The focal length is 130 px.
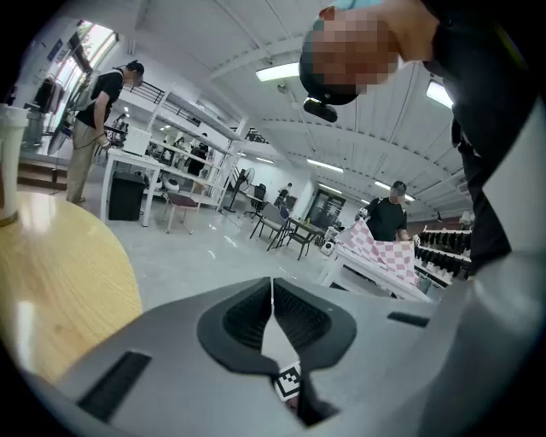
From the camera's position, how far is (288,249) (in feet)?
9.061

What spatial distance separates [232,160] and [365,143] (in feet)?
10.685

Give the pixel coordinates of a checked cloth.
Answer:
(380, 254)

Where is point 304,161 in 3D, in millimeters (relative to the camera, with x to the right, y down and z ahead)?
(1224, -1984, 4473)

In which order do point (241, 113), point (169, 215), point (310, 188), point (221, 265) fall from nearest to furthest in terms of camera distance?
point (221, 265) → point (169, 215) → point (241, 113) → point (310, 188)

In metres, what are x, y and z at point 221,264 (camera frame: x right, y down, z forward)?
(-0.561, 0.555, 1.346)

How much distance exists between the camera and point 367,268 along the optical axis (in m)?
0.671

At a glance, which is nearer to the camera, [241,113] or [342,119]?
[342,119]

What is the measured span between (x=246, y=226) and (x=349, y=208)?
3847 mm

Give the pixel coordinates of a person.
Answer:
(390,218)

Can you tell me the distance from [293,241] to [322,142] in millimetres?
2967

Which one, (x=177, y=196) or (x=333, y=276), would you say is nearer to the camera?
(x=333, y=276)

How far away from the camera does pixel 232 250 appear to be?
174.1cm

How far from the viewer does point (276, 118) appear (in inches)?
119.20

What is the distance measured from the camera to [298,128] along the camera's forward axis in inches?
113.17

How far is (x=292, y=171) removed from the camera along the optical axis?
15.302ft

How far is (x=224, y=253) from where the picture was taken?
1589 millimetres

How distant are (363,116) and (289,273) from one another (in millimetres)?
2977

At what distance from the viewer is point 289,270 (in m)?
1.861
